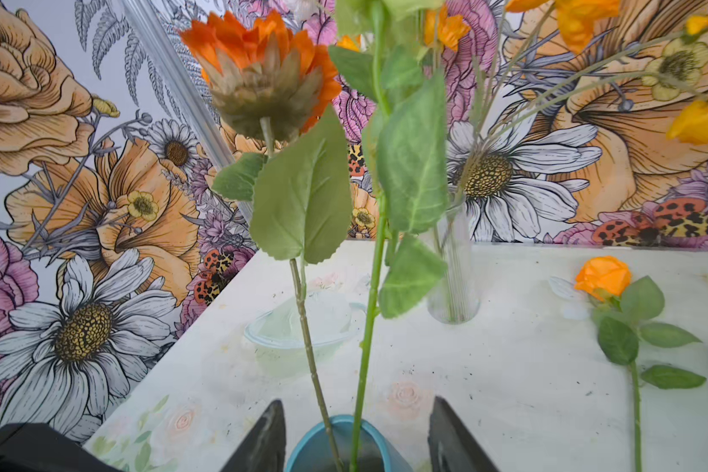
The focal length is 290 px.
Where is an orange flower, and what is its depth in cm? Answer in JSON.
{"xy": [269, 74], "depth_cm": 16.1}
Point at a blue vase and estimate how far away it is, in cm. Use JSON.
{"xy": [312, 460], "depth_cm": 19.5}
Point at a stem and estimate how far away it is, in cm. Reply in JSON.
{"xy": [383, 218], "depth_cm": 13.0}
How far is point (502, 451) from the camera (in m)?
0.330
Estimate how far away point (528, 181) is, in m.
0.506
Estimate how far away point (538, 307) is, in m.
0.446
